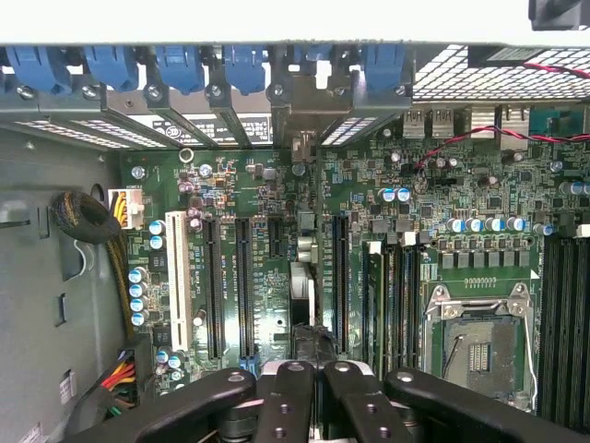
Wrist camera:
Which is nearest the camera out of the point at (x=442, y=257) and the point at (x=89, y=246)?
point at (x=89, y=246)
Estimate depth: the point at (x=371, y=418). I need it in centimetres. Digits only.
8.0
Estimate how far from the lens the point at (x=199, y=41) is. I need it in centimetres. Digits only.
7.8
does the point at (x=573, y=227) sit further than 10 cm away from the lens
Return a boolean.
true
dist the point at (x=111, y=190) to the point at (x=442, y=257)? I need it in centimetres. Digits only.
20.7
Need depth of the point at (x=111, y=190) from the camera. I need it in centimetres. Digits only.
20.3
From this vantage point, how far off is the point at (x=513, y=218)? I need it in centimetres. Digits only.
23.8
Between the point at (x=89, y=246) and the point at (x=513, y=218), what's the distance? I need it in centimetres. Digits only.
25.7
